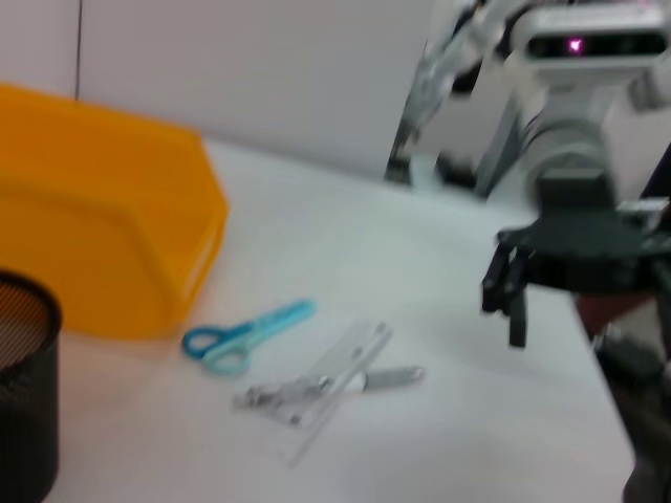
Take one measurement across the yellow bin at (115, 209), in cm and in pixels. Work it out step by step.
Real size ≈ 16.0 cm
Opposite edges: (73, 330), (122, 113)
Apparent size = sqrt((122 - 73)^2 + (330 - 113)^2) = 222 px
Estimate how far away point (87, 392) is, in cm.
39.5
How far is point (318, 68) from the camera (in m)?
0.763
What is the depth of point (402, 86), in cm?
76.6
